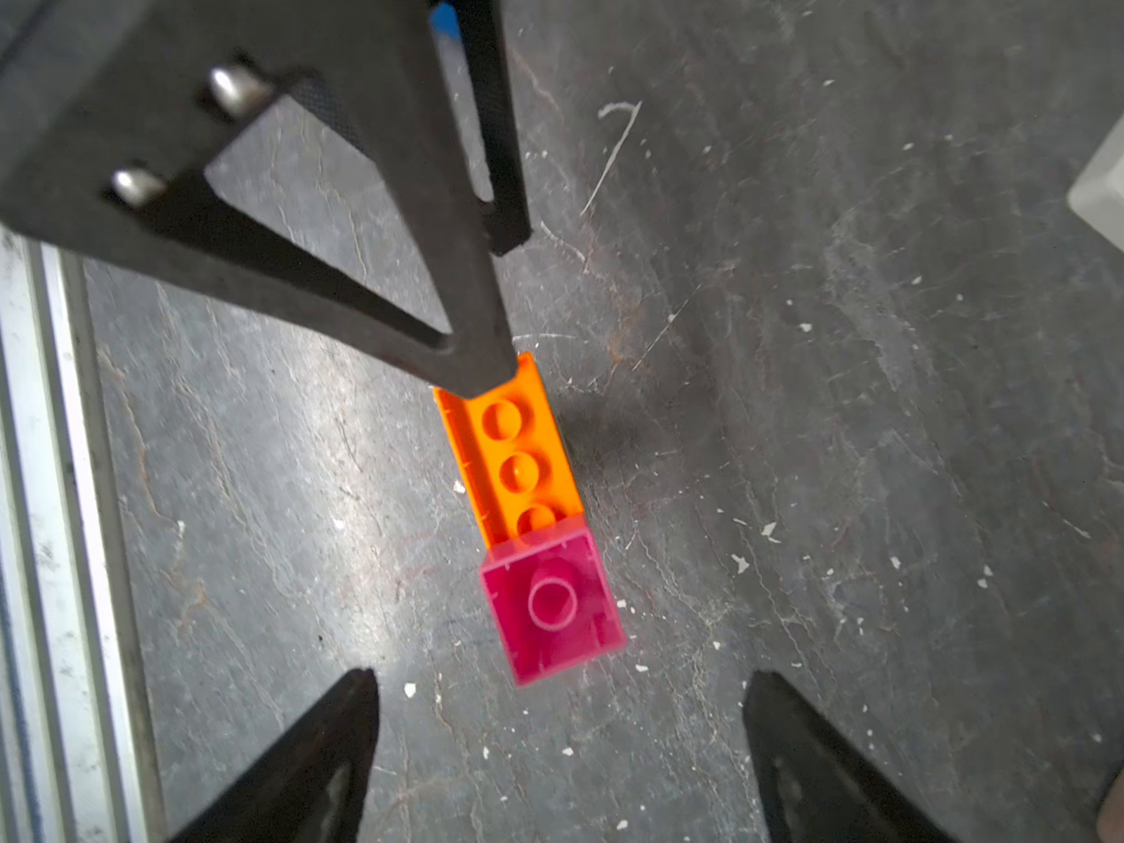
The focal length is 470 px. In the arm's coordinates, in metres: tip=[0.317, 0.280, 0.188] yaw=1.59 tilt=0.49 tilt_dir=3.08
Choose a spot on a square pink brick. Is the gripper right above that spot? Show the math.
Square pink brick: at (553, 609)
Where the gripper would land: (569, 624)
Offset right in the picture ~ -0.004 m
Offset up in the picture ~ 0.004 m
Picture right, in the arm's axes = (cos(yaw), sin(yaw)) = (cos(1.59), sin(1.59)) = (-0.019, 1.000)
Picture up, in the arm's axes = (-sin(yaw), cos(yaw)) = (-1.000, -0.019)
Move = offset right * picture right + offset up * picture up = -0.004 * (-0.019, 1.000) + 0.004 * (-1.000, -0.019) = (-0.004, -0.004) m
Goal = tip + move = (0.317, 0.280) + (-0.004, -0.004) = (0.313, 0.276) m
Length of the move = sqrt((-0.004)**2 + (-0.004)**2) = 0.006 m
Lined up (within 0.02 m)? 0.006 < 0.02, so yes
